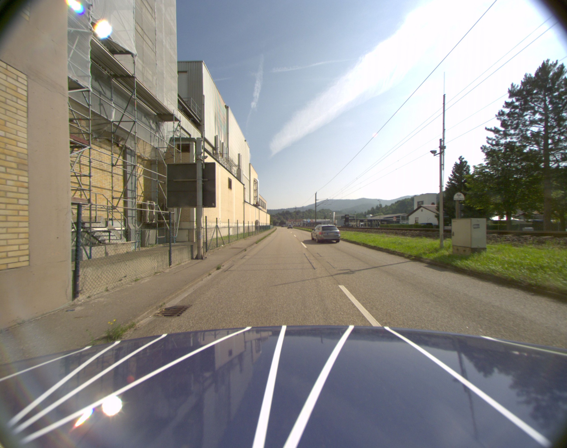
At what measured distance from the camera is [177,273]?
6731 millimetres

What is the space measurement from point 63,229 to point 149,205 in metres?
9.80

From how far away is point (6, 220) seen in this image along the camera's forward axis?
286cm

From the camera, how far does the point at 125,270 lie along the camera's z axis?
16.3 feet

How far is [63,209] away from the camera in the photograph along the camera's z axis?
3570 millimetres

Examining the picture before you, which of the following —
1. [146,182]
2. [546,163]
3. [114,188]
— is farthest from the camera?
[546,163]

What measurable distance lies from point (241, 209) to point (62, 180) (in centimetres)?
2377

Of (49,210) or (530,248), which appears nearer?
(49,210)

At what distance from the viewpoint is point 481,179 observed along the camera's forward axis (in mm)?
23230

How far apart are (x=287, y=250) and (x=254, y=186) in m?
36.7

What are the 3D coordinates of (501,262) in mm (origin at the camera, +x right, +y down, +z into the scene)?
(6537, 1096, 6004)

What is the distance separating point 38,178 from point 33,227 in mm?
788

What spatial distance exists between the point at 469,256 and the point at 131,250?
14.4m

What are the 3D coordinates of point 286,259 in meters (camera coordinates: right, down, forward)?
(0.07, 1.60, 9.55)

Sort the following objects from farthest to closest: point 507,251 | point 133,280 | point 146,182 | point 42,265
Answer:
point 146,182, point 507,251, point 133,280, point 42,265

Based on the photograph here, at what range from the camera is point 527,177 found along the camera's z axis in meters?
22.8

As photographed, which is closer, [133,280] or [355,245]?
[133,280]

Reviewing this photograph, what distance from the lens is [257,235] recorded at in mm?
28544

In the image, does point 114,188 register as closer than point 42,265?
No

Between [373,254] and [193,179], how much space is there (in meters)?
9.47

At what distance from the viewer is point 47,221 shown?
334 cm

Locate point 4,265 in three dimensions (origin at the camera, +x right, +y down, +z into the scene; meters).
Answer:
(-3.99, 0.55, 2.84)

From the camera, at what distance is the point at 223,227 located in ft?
65.0
